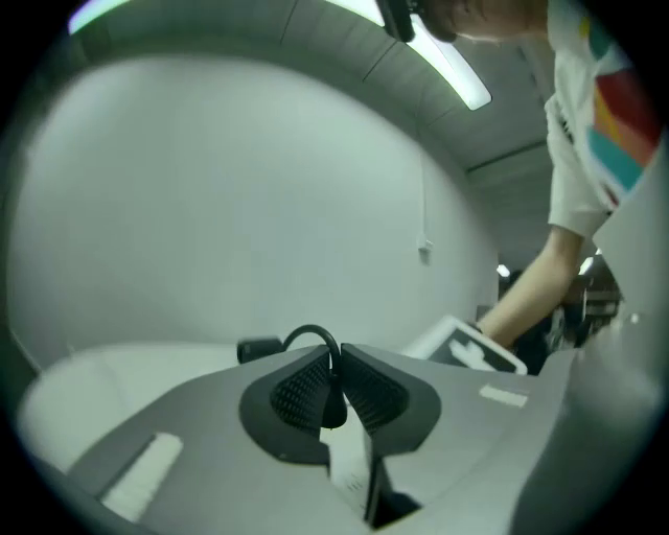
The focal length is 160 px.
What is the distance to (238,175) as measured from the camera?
477 millimetres

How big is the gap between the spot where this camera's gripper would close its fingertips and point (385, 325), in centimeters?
66.1

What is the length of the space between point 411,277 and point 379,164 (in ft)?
2.081

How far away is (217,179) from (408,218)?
2.957ft

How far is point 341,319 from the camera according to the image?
60.4 cm

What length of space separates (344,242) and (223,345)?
580 mm

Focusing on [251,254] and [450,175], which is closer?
[251,254]

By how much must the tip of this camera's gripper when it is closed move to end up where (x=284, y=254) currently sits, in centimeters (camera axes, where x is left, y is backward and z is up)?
(18.1, -42.6, 9.6)

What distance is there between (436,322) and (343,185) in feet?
3.141

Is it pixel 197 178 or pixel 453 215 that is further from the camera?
pixel 453 215

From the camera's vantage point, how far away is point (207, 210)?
0.433m

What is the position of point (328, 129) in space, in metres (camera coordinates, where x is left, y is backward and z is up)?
(0.027, -0.636, 0.686)

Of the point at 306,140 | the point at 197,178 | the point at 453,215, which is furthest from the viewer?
the point at 453,215

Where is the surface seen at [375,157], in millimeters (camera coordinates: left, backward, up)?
(-226, -744, 599)

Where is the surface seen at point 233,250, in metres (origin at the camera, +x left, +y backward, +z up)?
(0.331, -0.467, 0.054)

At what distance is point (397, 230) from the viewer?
76.3cm

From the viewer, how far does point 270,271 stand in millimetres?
512

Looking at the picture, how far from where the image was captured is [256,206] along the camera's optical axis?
50.3 centimetres

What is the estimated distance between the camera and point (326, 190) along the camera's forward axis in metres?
0.615

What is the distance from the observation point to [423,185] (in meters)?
0.906

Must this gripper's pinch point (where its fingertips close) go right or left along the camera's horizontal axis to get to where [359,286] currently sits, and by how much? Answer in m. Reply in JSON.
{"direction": "right", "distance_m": 0.095}

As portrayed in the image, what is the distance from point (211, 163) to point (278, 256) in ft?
1.459

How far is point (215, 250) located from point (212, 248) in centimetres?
1.3

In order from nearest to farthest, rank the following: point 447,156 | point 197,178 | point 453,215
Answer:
point 197,178 < point 453,215 < point 447,156

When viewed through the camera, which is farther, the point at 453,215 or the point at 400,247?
the point at 453,215

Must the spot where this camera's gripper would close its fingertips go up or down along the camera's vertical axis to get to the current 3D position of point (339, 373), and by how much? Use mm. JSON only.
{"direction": "down", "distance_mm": 22}

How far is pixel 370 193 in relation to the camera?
2.320 ft
